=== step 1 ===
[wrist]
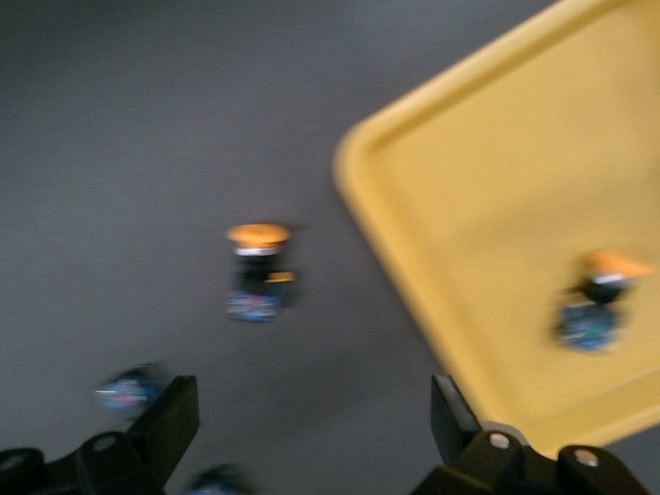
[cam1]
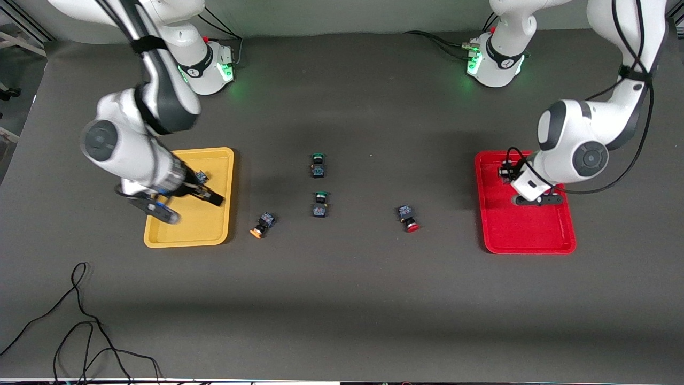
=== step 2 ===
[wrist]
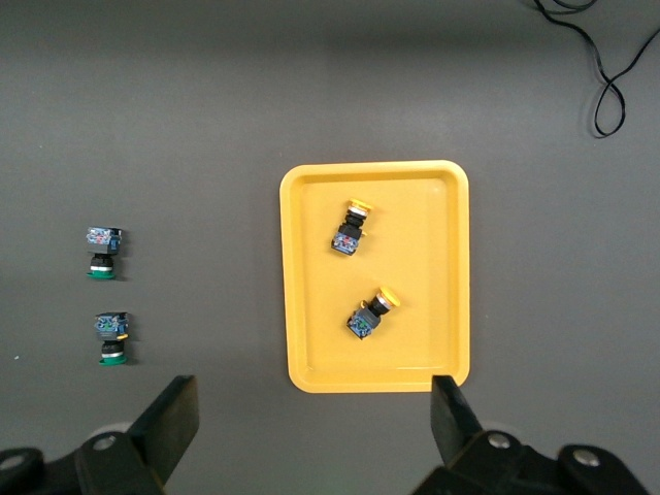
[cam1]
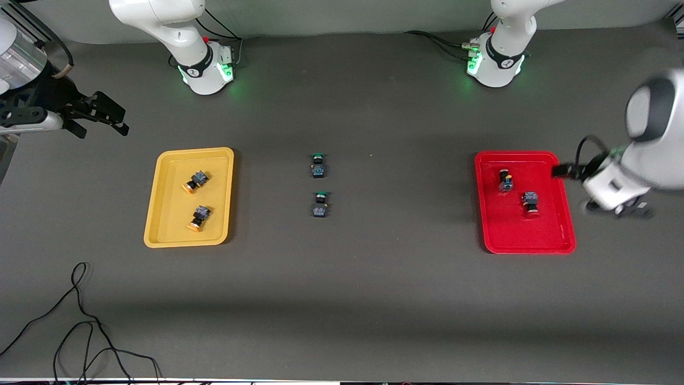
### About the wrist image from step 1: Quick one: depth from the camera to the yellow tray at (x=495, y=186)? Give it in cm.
about 31.4cm

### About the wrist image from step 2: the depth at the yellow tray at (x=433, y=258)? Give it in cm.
about 59.2cm

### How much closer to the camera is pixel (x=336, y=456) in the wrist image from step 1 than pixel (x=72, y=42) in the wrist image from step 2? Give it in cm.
20.0cm

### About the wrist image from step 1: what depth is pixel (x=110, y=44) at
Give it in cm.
about 30.8cm

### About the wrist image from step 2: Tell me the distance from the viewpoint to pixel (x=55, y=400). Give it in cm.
about 64.9cm

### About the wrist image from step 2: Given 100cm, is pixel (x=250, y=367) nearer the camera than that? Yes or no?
yes

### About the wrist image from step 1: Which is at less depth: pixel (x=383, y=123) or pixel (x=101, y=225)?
pixel (x=383, y=123)

